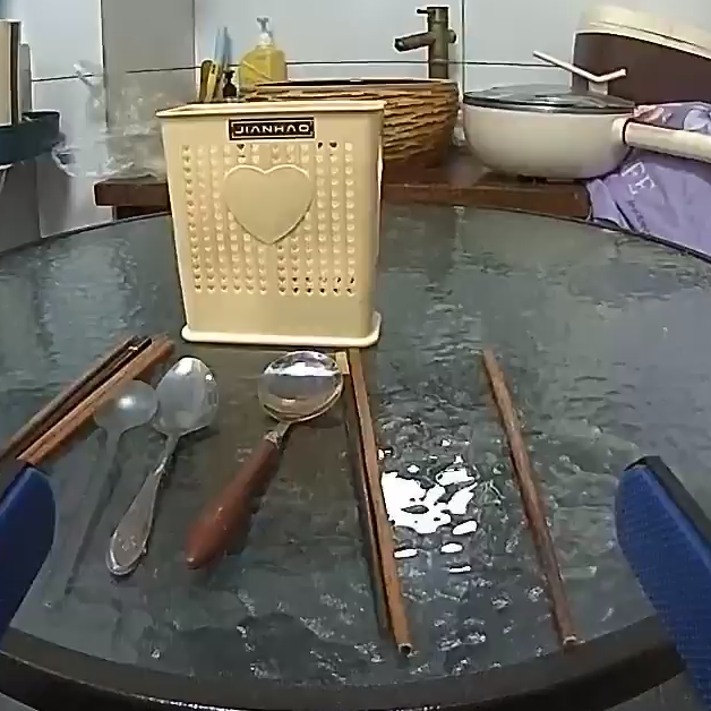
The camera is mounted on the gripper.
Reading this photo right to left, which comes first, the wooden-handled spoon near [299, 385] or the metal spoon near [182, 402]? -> the wooden-handled spoon
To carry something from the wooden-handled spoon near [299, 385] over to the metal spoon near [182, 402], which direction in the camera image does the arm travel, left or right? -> left
